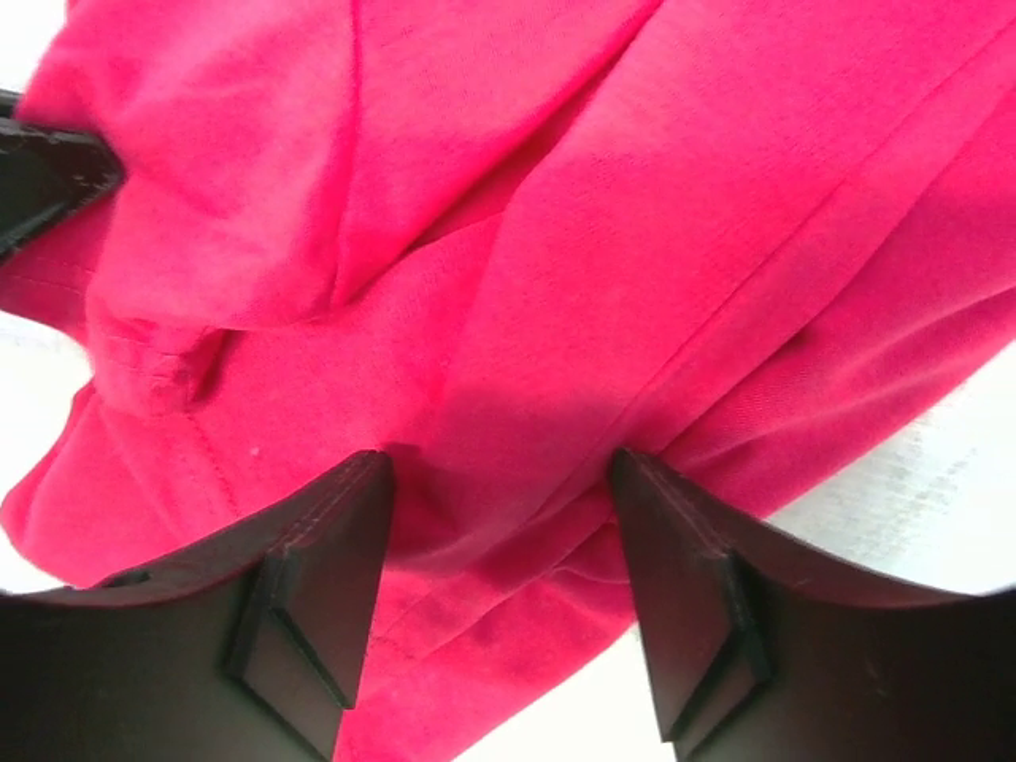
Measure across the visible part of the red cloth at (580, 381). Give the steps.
Actual size ≈ 18.6 cm
Endpoints: (94, 381), (959, 381)
Size in the image = 959 - 94 = 865 px
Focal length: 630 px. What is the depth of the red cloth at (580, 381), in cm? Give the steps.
Distance = focal length × actual size / size in the image = 630 × 18.6 / 865 = 13.5 cm
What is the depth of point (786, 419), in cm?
12.1
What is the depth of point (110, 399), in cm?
14.9
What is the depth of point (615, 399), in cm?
12.2
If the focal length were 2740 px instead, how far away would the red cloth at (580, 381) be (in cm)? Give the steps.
Distance = focal length × actual size / size in the image = 2740 × 18.6 / 865 = 58.9 cm
